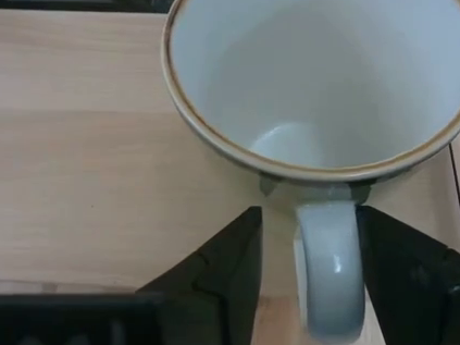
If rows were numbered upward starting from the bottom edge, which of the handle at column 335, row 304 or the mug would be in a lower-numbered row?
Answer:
the handle
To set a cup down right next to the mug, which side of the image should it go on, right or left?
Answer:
right
